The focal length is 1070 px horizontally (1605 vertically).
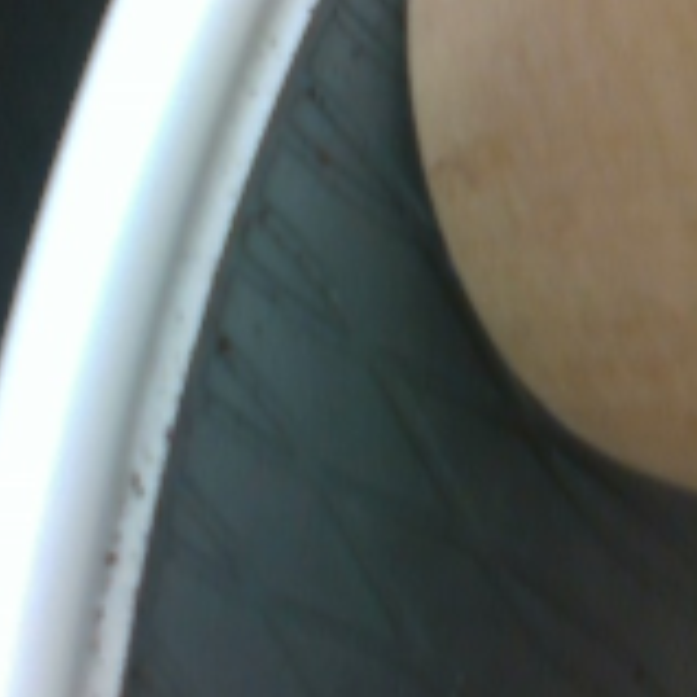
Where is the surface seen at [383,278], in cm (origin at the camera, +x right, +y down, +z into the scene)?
(0.4, -0.5, 11.3)

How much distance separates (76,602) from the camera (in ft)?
0.337

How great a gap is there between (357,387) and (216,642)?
2.3 cm

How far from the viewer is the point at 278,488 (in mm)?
111

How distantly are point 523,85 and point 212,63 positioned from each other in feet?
0.140

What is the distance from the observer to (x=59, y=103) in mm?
282

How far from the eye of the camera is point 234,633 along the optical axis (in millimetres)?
110

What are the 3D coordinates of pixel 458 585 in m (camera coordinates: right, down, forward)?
(0.011, 0.017, 0.113)

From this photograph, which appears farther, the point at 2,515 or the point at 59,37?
the point at 59,37

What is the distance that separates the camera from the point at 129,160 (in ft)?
0.334

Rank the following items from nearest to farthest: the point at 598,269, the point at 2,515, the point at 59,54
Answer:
the point at 598,269, the point at 2,515, the point at 59,54

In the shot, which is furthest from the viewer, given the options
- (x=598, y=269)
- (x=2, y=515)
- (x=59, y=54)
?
(x=59, y=54)

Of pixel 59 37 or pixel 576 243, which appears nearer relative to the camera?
pixel 576 243

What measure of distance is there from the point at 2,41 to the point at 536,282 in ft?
0.757

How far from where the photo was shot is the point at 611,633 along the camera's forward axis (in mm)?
115

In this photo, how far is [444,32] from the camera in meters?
0.089

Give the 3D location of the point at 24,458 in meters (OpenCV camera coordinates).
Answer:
(-0.030, 0.007, 0.100)

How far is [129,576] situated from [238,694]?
1.4cm

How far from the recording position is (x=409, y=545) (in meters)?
0.113

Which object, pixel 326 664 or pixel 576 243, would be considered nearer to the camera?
pixel 576 243

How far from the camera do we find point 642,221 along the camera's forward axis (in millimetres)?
61
